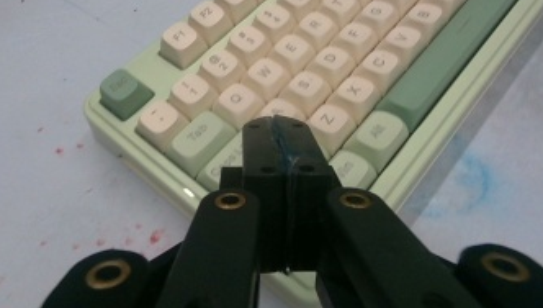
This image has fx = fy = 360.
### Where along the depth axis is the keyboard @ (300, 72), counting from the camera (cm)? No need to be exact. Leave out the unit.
16

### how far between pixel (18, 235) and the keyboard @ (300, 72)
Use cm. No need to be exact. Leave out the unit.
16

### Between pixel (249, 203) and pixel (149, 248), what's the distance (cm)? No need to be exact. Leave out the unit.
10

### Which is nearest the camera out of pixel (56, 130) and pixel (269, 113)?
pixel (269, 113)

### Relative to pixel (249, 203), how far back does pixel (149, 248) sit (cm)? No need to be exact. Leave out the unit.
8

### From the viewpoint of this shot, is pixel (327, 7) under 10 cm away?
No

